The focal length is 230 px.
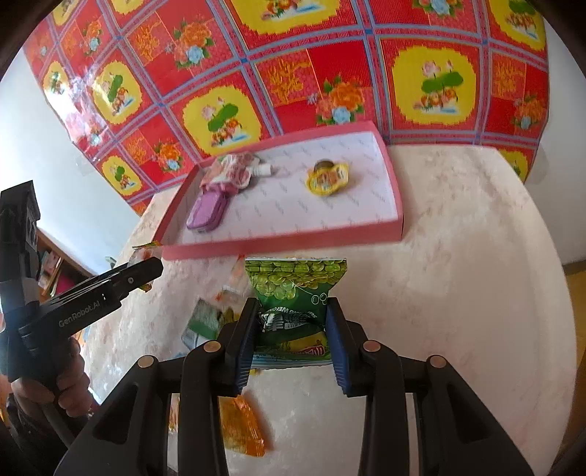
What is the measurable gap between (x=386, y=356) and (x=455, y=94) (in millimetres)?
299

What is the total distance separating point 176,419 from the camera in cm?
11.7

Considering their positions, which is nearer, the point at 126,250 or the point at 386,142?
the point at 386,142

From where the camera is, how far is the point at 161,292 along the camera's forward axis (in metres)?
0.234

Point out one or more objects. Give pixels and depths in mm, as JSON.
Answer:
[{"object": "pink tray", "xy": [285, 245], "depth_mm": 199}, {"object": "table", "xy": [458, 275], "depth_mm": 142}, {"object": "orange wrapper", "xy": [243, 426], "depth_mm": 120}, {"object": "green pea packet", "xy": [294, 293], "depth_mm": 109}]

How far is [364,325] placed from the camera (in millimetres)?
150

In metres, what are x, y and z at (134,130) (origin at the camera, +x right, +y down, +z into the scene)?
(-0.275, -0.198, 0.278)

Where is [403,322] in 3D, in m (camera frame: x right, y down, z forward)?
(0.079, 0.055, 0.141)

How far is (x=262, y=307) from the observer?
11.2 cm

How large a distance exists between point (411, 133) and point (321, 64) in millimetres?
148

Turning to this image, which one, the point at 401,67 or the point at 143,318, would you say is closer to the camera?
the point at 401,67

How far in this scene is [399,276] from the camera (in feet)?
0.532

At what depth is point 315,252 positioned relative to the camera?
0.654 ft

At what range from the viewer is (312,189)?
229mm

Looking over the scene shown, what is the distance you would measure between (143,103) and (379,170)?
35.7cm

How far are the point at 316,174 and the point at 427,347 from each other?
0.195 metres

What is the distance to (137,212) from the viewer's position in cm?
47.6

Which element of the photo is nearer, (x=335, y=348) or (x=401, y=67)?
(x=335, y=348)
